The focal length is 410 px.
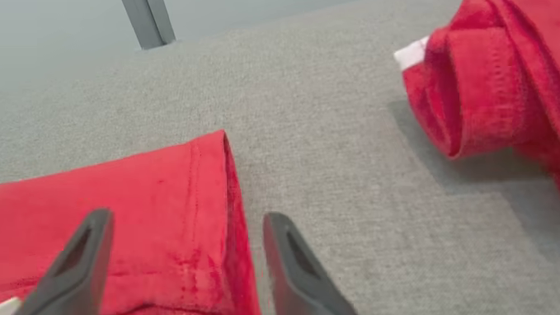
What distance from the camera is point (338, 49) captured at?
0.29 m

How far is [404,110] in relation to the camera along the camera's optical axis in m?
0.22

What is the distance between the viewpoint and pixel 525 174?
0.598ft

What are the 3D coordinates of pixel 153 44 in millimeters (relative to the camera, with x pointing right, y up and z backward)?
(-211, 191, -670)

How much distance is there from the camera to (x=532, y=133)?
0.16m

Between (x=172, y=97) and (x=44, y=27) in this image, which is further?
(x=44, y=27)

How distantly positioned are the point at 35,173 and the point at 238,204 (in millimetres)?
145

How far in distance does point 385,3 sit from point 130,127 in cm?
22.1

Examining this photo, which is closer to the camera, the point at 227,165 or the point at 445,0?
the point at 227,165

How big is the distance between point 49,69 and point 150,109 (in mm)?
546

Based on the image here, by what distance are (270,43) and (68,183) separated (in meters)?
0.20

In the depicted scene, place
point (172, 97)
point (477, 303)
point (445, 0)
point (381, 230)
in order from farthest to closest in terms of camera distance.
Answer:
point (445, 0), point (172, 97), point (381, 230), point (477, 303)

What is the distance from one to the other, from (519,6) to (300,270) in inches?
5.38

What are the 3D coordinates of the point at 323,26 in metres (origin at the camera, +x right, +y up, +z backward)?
(0.031, 0.098, -0.328)

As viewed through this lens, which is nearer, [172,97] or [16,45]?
[172,97]

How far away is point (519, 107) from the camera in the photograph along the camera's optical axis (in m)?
0.15

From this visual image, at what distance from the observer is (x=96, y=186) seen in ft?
0.56

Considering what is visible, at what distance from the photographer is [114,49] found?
2.197 ft

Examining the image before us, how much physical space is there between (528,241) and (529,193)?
23 millimetres

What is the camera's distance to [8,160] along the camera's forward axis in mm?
247

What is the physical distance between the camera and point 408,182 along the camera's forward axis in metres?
0.19

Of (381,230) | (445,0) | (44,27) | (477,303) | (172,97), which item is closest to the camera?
(477,303)

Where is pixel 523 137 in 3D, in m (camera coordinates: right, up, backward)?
(0.083, 0.006, -0.159)
